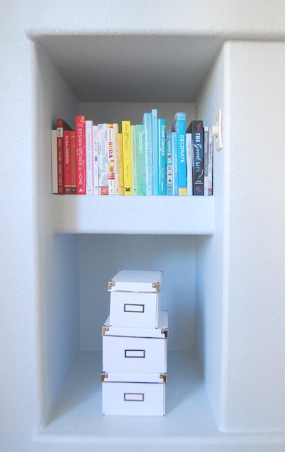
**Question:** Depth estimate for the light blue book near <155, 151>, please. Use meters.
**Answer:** Measured from the camera, the light blue book near <155, 151> is 1.47m away.

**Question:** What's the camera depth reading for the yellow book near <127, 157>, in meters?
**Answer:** Along the camera's viewing axis, the yellow book near <127, 157> is 1.48m out.

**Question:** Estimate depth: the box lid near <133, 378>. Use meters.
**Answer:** The camera sees the box lid near <133, 378> at a depth of 1.45m.

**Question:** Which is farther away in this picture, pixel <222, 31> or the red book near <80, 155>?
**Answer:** For pixel <222, 31> versus the red book near <80, 155>, the deeper object is the red book near <80, 155>.

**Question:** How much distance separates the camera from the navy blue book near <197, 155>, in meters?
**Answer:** The camera's distance to the navy blue book near <197, 155> comes out to 1.48m.

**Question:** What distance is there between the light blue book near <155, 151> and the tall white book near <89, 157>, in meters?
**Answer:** Going straight from the light blue book near <155, 151> to the tall white book near <89, 157> covers 0.22m.

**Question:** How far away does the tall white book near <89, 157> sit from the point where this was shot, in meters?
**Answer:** The tall white book near <89, 157> is at a depth of 1.47m.

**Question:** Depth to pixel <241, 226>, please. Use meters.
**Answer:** Pixel <241, 226> lies at roughly 1.32m from the camera.

